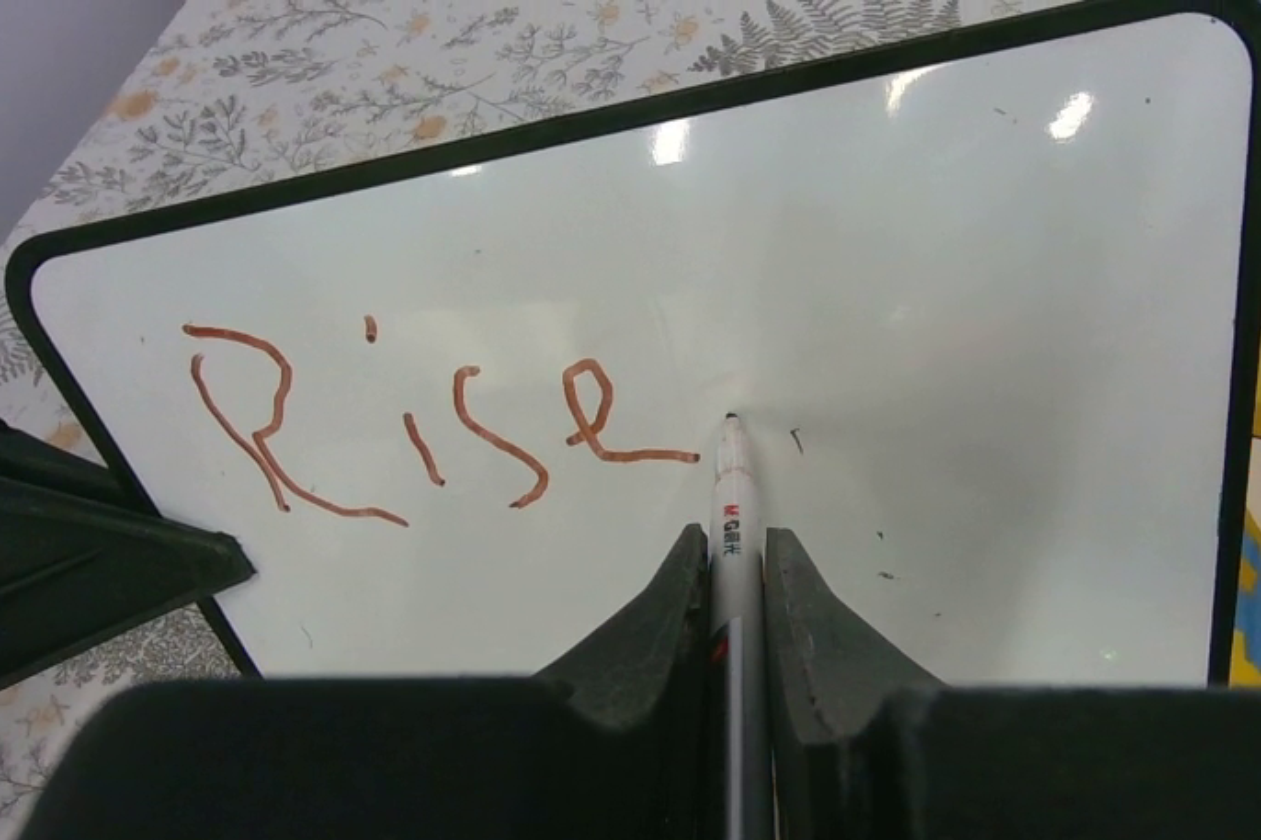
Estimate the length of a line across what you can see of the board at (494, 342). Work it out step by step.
True span ≈ 30.4 cm
Opposite edges: (34, 342), (1256, 342)
Span in pixels = 1256 - 34 = 1222 px
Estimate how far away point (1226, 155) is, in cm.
16.3
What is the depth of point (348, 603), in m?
0.24
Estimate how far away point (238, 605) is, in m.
0.24
